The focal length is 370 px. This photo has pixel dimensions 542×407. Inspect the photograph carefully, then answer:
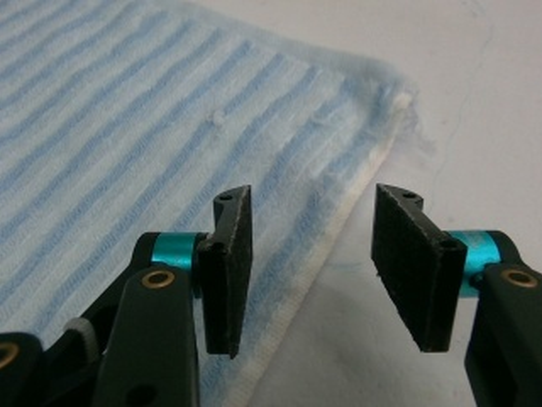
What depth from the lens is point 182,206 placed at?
13.7 centimetres

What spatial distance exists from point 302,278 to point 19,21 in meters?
0.22

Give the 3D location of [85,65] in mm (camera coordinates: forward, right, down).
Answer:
(184, -92, -69)

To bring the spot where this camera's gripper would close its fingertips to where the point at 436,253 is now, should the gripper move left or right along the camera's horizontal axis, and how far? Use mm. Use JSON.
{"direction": "right", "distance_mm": 21}

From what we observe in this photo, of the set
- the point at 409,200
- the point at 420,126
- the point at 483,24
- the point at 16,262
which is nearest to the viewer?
the point at 409,200

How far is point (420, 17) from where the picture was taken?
7.37 inches

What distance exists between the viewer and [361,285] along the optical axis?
11.8 centimetres

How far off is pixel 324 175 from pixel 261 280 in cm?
4.7

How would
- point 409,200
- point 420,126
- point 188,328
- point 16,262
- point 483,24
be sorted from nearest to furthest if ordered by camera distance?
point 188,328 → point 409,200 → point 16,262 → point 420,126 → point 483,24

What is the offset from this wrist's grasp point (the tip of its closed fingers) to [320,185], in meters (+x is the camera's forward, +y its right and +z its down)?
(0.026, 0.008, -0.013)

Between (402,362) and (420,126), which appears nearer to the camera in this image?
(402,362)

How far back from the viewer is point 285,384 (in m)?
0.10

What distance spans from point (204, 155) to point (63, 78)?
8.9 cm

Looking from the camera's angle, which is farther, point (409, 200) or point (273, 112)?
point (273, 112)

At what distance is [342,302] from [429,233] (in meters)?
0.05

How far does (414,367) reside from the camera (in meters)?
0.10

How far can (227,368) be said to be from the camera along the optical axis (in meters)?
0.11

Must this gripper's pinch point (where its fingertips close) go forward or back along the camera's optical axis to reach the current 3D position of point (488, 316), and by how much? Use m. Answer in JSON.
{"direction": "back", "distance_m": 0.049}

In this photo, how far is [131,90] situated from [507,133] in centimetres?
16.4

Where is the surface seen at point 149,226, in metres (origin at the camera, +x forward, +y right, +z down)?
(0.134, -0.044, 0.008)

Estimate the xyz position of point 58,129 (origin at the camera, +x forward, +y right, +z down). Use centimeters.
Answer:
(16.2, -9.3, -3.2)

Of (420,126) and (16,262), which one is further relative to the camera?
(420,126)

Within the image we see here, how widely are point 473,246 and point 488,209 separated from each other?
6.6 centimetres

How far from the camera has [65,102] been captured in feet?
0.56

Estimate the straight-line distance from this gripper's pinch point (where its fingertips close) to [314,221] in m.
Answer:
0.02

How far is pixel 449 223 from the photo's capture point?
127 millimetres

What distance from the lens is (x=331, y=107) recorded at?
0.16 meters
